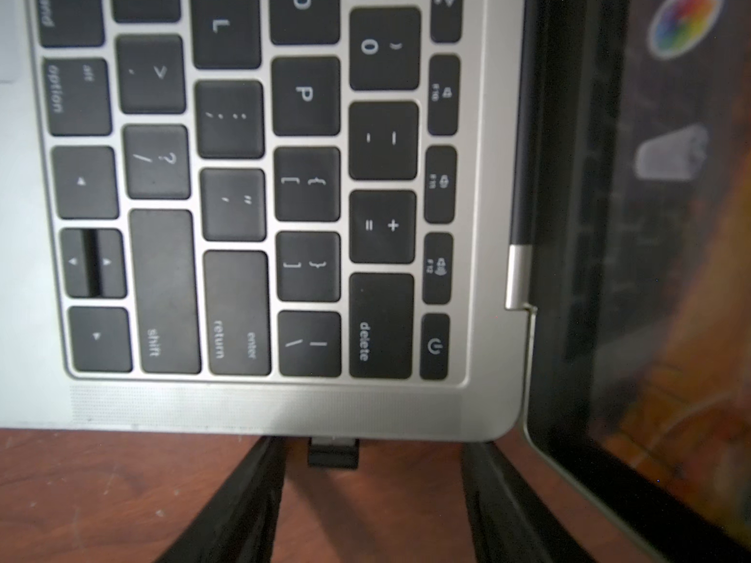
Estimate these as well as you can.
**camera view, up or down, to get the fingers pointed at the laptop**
up

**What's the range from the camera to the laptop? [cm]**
8 cm

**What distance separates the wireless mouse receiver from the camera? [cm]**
9 cm

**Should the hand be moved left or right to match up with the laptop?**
left

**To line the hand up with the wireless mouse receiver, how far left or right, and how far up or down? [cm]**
left by 1 cm; up by 1 cm

